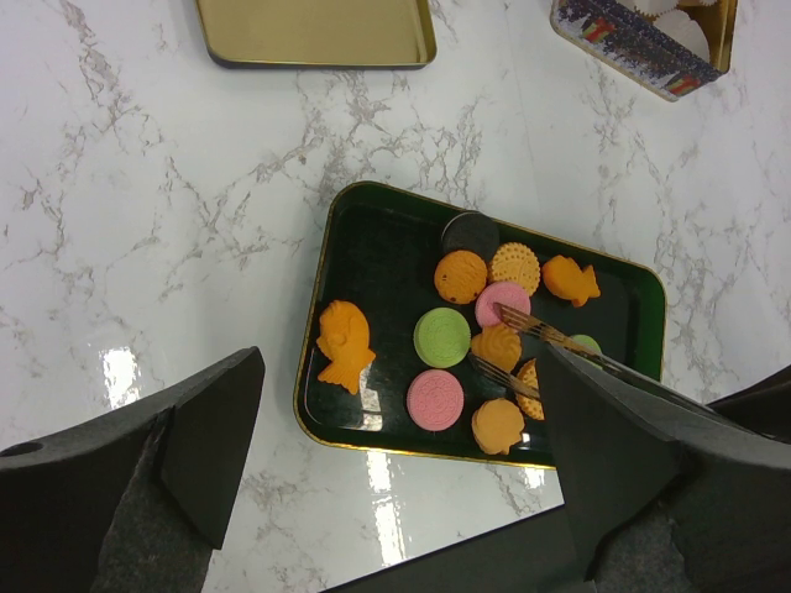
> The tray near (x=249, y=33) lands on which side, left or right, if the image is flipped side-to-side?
Right.
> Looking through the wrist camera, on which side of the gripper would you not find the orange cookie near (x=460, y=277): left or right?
Left.
